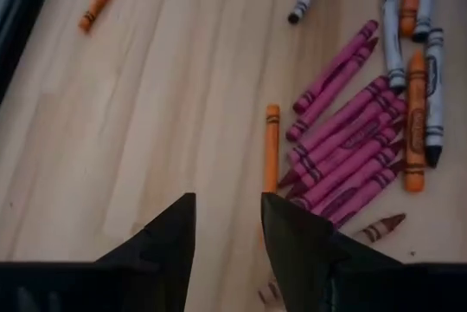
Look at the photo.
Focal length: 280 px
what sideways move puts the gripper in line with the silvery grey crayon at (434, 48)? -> right: 132 millimetres
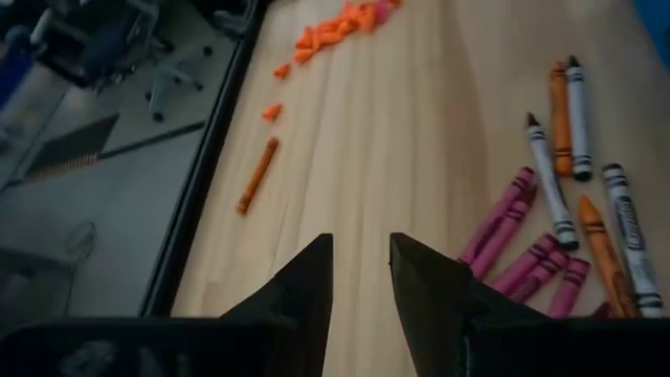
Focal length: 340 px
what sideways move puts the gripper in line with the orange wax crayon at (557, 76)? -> right: 133 millimetres
